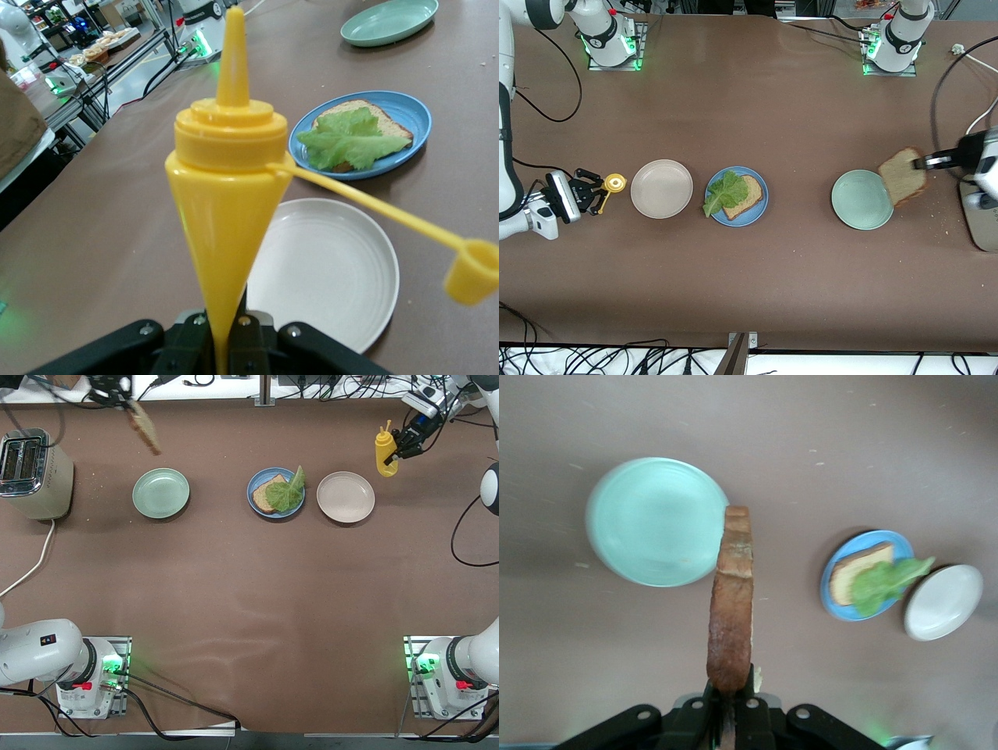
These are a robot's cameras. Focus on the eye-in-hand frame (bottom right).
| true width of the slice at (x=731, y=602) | 2 centimeters. |
